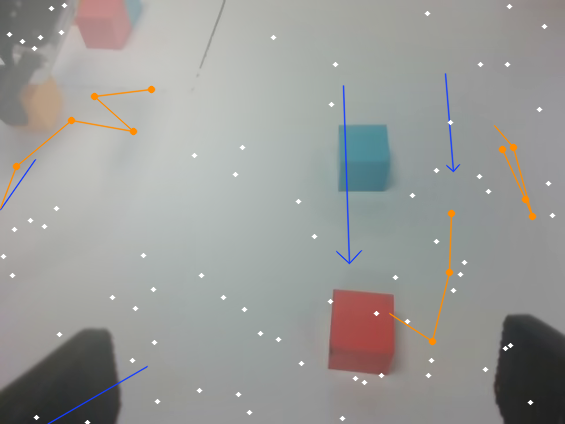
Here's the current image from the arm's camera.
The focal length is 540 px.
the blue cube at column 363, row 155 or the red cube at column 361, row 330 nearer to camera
the red cube
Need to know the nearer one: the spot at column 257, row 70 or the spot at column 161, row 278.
the spot at column 161, row 278
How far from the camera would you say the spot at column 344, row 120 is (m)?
0.500 m
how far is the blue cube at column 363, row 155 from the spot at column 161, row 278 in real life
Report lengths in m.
0.182 m
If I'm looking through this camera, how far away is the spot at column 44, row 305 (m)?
0.378 m
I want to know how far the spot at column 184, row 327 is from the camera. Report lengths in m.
0.370 m
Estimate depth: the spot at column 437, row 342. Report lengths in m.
0.366 m
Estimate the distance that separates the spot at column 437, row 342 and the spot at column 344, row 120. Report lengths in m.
0.224 m
